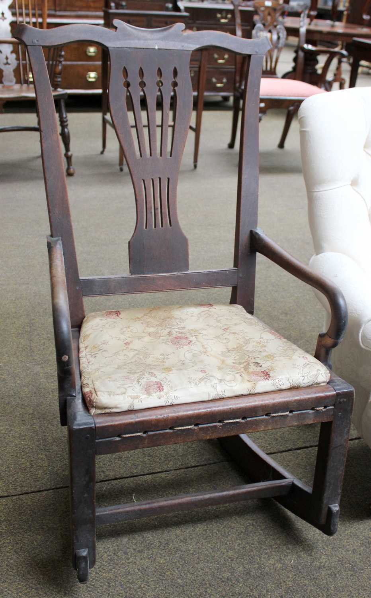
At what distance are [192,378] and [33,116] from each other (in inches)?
167

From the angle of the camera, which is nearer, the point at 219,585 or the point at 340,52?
the point at 219,585

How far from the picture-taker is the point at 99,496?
1.40 metres

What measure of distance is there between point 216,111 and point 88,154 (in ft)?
6.31

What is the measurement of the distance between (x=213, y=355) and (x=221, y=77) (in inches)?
182

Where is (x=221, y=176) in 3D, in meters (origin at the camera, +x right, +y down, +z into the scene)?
(0.23, -0.79, 3.85)

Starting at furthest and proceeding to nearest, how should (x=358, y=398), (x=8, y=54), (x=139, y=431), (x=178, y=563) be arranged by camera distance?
(x=8, y=54)
(x=358, y=398)
(x=178, y=563)
(x=139, y=431)

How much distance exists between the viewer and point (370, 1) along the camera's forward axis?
6.43 meters

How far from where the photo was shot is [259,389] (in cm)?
111

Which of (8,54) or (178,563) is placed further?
(8,54)

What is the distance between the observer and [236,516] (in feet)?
4.50

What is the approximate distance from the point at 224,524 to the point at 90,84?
451cm

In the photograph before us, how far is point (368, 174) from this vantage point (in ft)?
5.05

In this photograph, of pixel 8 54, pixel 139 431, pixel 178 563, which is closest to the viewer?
pixel 139 431

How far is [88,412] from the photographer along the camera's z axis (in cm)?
105

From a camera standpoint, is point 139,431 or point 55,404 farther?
point 55,404

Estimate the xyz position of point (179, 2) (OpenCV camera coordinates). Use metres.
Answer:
(-0.05, -2.40, 4.84)

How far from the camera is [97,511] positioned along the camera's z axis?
1.17m

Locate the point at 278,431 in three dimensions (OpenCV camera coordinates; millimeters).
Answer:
(259, 367, 1662)

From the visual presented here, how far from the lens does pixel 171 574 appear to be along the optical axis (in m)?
1.21

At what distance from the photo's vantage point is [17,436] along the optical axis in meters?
1.58

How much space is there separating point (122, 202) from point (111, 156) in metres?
0.89

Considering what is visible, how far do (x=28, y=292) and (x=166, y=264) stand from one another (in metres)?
1.06
